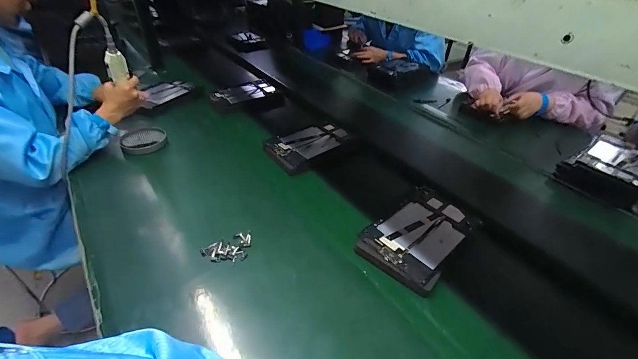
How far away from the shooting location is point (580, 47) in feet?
0.700

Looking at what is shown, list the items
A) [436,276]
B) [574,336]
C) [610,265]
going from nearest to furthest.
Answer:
[436,276] → [574,336] → [610,265]

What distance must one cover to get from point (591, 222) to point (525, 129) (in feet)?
1.273

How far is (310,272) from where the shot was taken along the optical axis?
574mm

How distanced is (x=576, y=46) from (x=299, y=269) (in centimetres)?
49.2

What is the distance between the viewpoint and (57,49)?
115.1 centimetres

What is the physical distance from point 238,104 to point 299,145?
0.373 meters

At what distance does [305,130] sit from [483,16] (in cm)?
70.6

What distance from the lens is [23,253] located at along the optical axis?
2.897ft

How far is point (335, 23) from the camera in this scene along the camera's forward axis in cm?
172.6

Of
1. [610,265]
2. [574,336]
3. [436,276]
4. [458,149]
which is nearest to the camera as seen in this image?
[436,276]

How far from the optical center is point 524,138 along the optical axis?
3.479ft

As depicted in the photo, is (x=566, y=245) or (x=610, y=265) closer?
(x=610, y=265)

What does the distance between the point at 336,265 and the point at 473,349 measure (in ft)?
0.827

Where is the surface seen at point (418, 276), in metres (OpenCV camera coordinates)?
(0.173, 0.170, 0.542)

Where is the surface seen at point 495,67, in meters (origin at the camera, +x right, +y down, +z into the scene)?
(0.681, -0.432, 1.199)

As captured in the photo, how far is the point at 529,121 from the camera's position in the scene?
1059 mm

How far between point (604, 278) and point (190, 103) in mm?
1269

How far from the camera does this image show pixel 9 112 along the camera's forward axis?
0.647 metres

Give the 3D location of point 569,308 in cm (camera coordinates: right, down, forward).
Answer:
(53.5, 27.4, 66.1)

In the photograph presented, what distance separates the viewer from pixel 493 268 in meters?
0.737

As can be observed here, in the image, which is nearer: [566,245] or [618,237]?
[618,237]

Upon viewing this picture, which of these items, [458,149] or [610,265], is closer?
[610,265]
